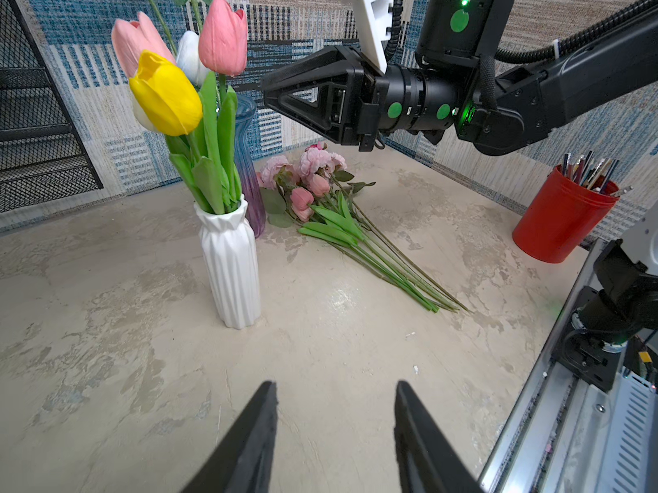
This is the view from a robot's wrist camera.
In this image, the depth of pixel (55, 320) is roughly 15.2in.
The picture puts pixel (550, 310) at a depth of 18.2in.
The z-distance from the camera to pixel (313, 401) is 13.2in.
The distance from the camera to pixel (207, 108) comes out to 8.6in.
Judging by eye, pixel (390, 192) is 27.4in from the camera.
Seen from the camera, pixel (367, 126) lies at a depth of 10.0in.
